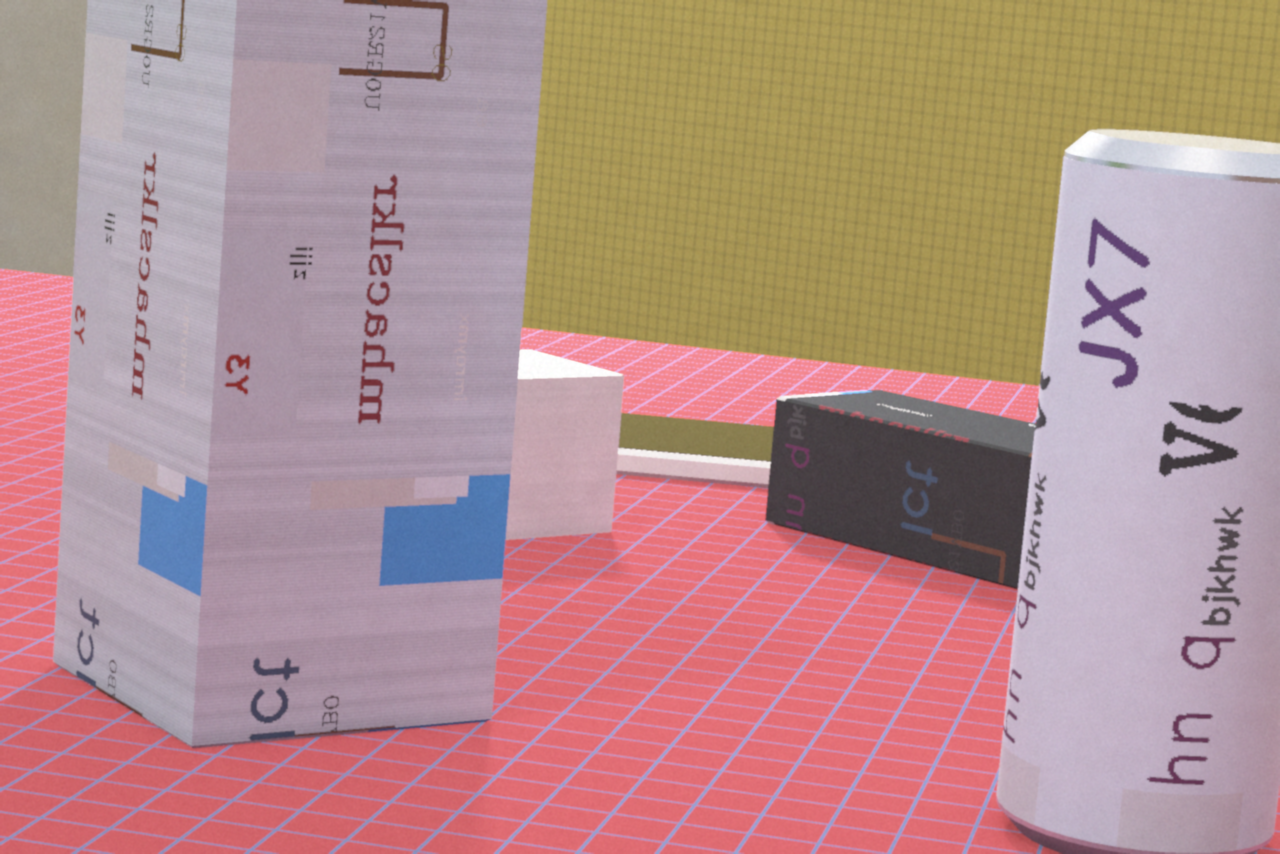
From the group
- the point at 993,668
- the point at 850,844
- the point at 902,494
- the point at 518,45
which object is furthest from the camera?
the point at 902,494

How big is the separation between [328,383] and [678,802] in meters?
0.106

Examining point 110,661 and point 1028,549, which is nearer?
point 1028,549

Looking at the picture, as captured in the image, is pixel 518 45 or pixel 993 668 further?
pixel 993 668

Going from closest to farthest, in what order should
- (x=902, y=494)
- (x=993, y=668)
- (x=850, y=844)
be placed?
(x=850, y=844), (x=993, y=668), (x=902, y=494)

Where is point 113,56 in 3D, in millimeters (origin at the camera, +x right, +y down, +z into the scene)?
(-106, -75, 609)

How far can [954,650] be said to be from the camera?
725 mm

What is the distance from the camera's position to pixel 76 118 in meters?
4.511

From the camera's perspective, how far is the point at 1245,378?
54.1cm

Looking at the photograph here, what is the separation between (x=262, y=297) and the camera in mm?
577

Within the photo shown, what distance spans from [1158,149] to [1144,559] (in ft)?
0.243

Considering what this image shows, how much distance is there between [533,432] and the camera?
809mm

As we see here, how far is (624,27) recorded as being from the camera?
4784mm

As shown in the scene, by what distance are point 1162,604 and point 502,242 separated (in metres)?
0.152

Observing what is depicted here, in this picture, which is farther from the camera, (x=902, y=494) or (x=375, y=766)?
(x=902, y=494)

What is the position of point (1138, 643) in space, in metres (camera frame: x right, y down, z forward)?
(0.091, 0.040, 0.550)

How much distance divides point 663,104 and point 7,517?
13.147 ft

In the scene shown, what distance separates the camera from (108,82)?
61.1cm

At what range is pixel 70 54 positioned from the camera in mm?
4480

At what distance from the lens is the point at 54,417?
0.938m

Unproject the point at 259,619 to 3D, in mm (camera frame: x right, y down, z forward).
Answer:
(-74, 38, 589)

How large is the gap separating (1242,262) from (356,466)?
0.177 meters

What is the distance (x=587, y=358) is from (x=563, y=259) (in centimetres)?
374.1
